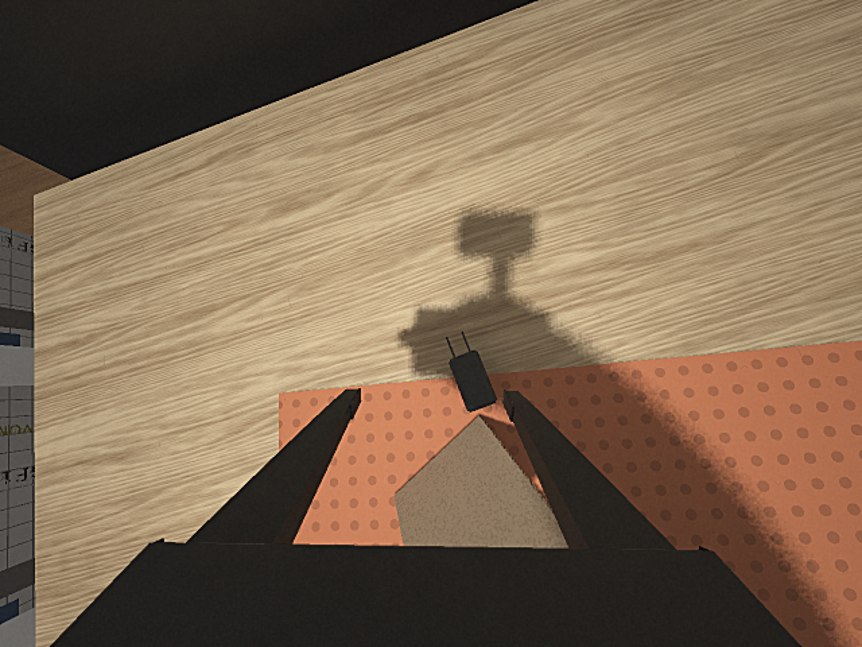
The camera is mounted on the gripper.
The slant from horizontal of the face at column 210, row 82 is 90°.
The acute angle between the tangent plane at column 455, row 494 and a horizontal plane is 56°.
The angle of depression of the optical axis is 77°.
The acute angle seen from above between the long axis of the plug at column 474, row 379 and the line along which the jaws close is 69°.
